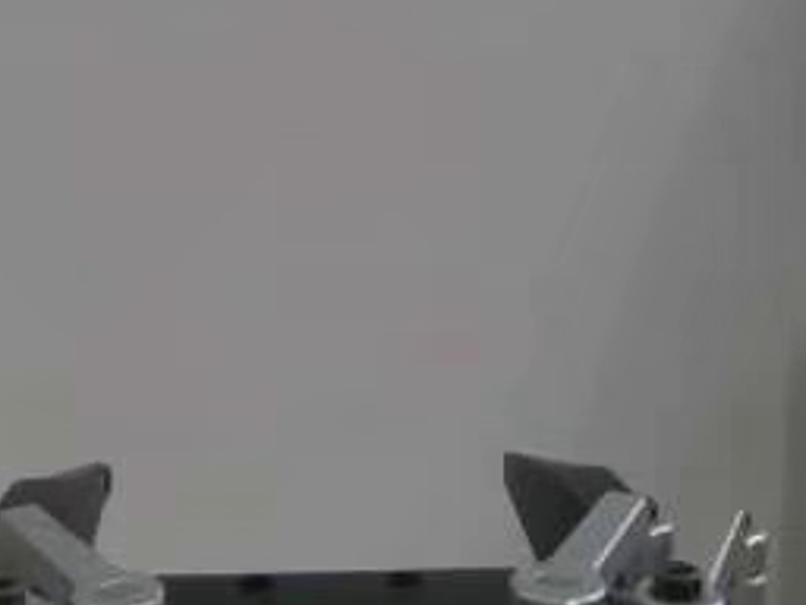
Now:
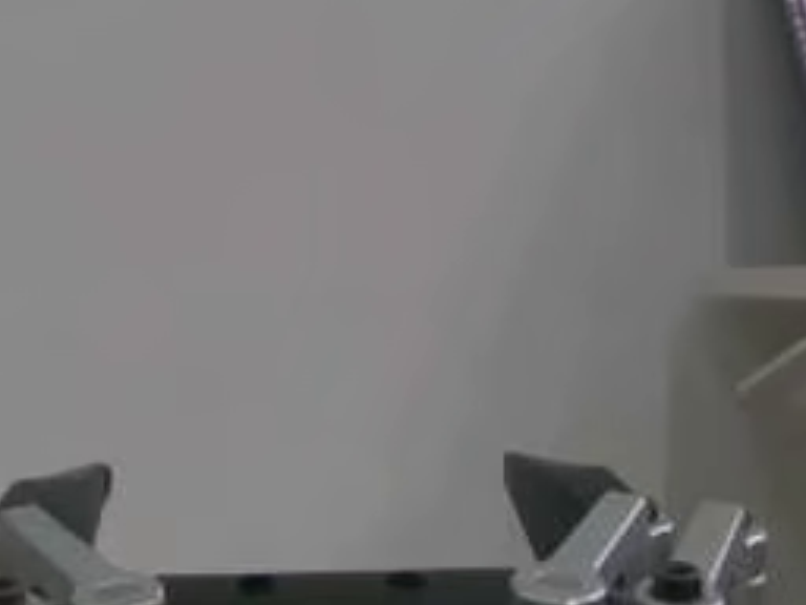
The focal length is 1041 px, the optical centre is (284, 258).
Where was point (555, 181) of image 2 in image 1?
[668, 203]
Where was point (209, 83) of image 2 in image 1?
[314, 107]
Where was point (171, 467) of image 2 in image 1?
[276, 491]
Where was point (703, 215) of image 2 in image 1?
out of view
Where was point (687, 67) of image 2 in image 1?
out of view
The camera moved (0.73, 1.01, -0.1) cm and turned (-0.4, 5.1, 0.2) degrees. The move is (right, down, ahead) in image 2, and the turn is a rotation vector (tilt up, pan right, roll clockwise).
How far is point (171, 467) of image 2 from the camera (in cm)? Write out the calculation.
Same point in image 1: (276, 491)
Lens distortion: small
Without the rotation = (276, 491) rotated by (0.4, -5.1, -0.2) degrees = (184, 485)
Disparity in y = 485 − 467 = 18 px
Pixels from centre = 485 − 258 = 227 px
Depth = (focal length × move down − pixels from centre × move ahead) ÷ disparity = (1041 × 1.01 − 227 × (-0.1)) ÷ 18 = (1051.41 − (-22.7)) ÷ 18 = 1074.11 ÷ 18 = 59.7 cm
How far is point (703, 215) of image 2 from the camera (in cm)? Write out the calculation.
Same point in image 1: out of view, so can't triangulate
Estimated depth ≈ 67.3 cm
